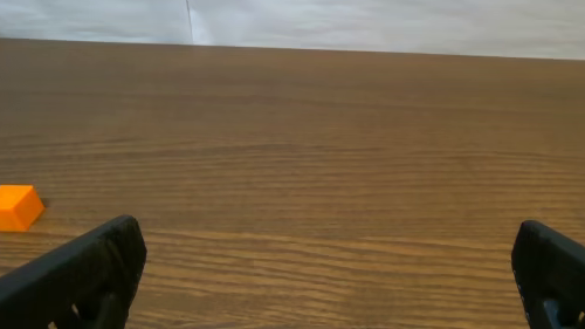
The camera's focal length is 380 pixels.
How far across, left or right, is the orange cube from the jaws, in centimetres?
25.2 cm to the left
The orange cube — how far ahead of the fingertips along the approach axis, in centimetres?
12.0 cm
